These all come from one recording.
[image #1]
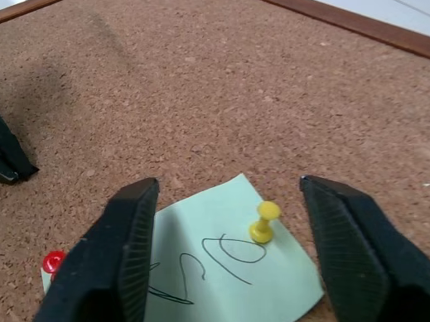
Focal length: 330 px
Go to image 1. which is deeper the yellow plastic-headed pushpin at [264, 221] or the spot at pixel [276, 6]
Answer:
Ranking the yellow plastic-headed pushpin at [264, 221] and the spot at pixel [276, 6] by depth, the farther comes out as the spot at pixel [276, 6].
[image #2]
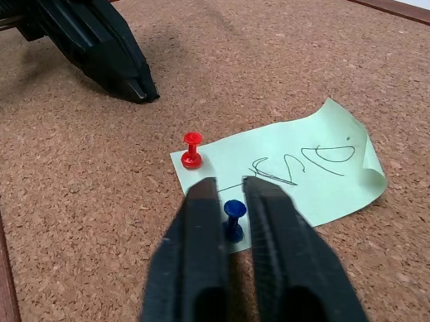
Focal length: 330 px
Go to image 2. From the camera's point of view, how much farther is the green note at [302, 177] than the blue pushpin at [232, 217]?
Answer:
From the camera, the green note at [302, 177] is more distant than the blue pushpin at [232, 217] by 0.030m.
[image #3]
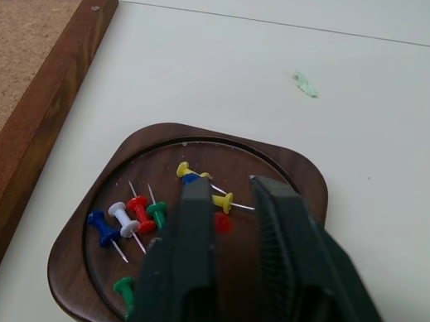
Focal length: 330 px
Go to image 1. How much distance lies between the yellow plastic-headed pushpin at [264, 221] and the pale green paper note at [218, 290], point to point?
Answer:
Going straight from the yellow plastic-headed pushpin at [264, 221] to the pale green paper note at [218, 290] covers 0.025m.
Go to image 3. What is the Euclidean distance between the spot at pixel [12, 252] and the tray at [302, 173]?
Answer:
The real-world distance between the spot at pixel [12, 252] and the tray at [302, 173] is approximately 0.124m.
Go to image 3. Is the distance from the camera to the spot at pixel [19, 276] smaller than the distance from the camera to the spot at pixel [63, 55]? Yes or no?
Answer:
yes
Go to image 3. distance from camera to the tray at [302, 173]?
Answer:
Seen from the camera, the tray at [302, 173] lies at a depth of 0.140m.
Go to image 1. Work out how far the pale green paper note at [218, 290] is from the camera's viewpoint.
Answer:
From the look of it, the pale green paper note at [218, 290] is 0.096m from the camera.
